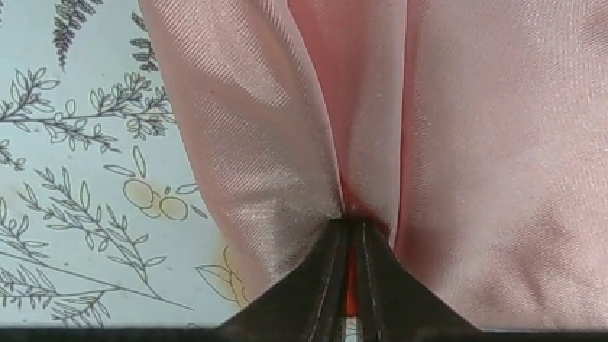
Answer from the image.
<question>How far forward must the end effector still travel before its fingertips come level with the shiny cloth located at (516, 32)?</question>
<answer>Roughly 0.015 metres.</answer>
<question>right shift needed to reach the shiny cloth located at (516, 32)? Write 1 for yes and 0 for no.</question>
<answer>1</answer>
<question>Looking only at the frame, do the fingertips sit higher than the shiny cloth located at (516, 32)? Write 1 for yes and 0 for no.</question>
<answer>0.</answer>
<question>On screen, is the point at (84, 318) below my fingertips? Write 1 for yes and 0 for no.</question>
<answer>1.</answer>
